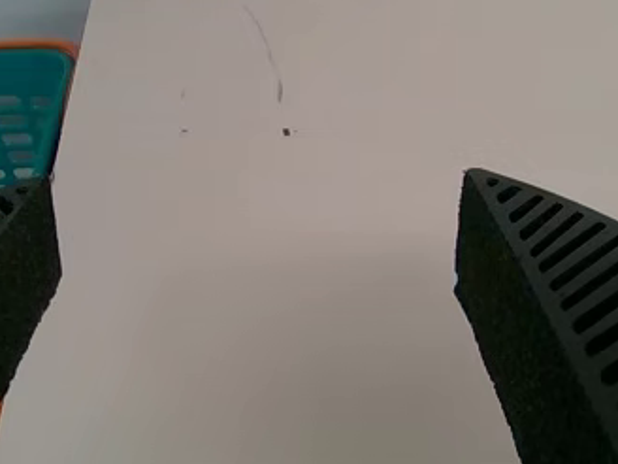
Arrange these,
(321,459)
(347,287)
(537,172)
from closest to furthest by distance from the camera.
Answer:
(321,459) < (347,287) < (537,172)

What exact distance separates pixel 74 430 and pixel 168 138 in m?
0.17

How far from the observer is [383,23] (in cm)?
49.1

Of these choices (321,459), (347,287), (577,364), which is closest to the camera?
(577,364)

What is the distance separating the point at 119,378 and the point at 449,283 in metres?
0.16

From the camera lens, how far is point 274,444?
315 millimetres

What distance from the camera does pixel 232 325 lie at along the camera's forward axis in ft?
1.14

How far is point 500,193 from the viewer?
0.12 metres

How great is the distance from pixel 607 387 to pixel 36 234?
3.60 inches

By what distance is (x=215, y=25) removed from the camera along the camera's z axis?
0.49m

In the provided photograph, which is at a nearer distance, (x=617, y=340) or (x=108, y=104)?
(x=617, y=340)

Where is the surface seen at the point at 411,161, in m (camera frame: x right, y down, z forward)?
(0.058, -0.040, 0.414)

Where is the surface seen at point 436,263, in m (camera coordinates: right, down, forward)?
(0.064, 0.015, 0.372)

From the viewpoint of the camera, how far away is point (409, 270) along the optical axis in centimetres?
37.0

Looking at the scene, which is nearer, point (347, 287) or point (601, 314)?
point (601, 314)

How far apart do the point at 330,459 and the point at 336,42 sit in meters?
0.27

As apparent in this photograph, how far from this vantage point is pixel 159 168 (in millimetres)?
406

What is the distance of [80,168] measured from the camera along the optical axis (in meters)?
0.41

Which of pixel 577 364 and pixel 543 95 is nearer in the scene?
pixel 577 364

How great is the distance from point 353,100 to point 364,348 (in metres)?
0.17

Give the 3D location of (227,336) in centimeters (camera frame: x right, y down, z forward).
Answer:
(-3.8, 4.8, 34.4)

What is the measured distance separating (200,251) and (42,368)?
9.2cm

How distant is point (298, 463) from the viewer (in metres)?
0.31
